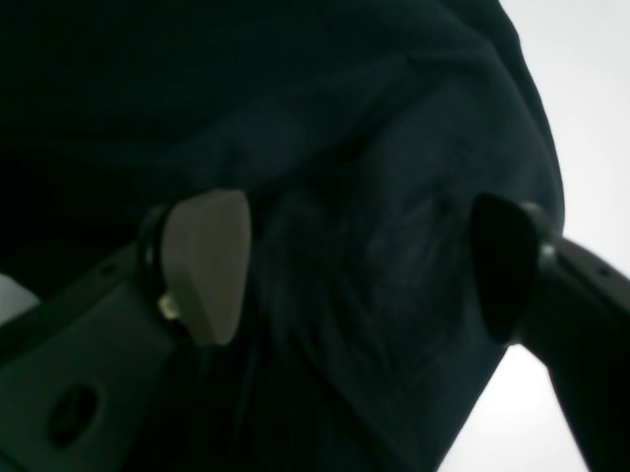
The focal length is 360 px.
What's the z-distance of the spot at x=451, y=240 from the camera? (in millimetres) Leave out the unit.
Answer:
190
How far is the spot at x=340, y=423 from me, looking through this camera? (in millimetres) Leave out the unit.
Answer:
178
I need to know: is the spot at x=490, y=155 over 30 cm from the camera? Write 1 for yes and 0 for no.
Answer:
0
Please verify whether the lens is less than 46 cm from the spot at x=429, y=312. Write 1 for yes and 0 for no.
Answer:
1
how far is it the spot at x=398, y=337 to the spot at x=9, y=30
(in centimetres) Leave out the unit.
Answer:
25.9
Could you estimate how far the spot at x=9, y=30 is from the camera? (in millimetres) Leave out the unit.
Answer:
205
